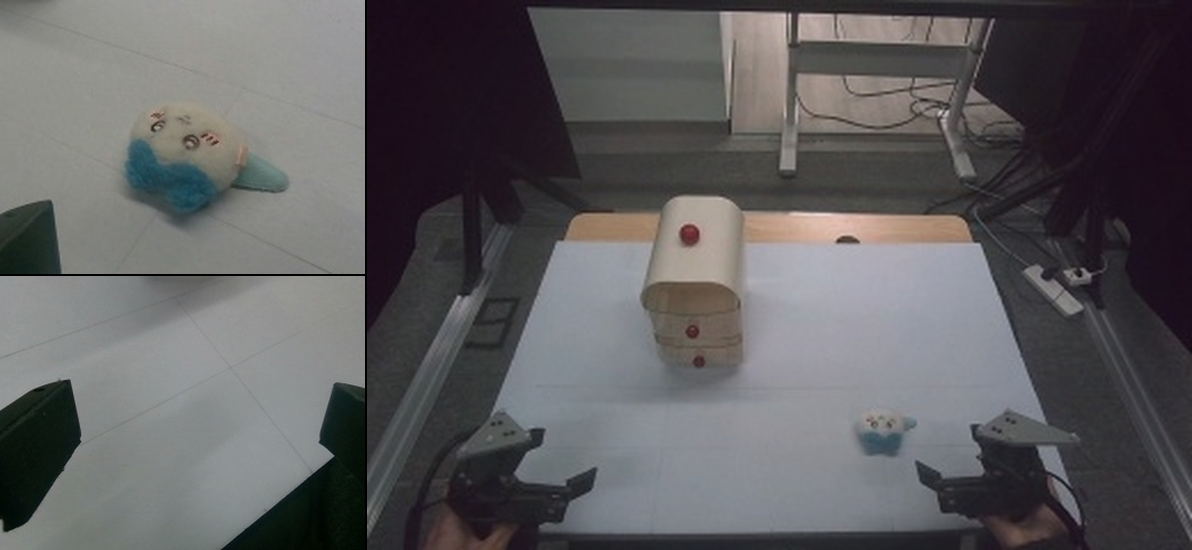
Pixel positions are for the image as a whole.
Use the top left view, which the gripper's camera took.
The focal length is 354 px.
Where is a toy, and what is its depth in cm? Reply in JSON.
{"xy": [195, 158], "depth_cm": 17.3}
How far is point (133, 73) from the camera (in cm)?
25.2
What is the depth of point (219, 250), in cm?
18.0
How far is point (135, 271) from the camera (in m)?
0.18
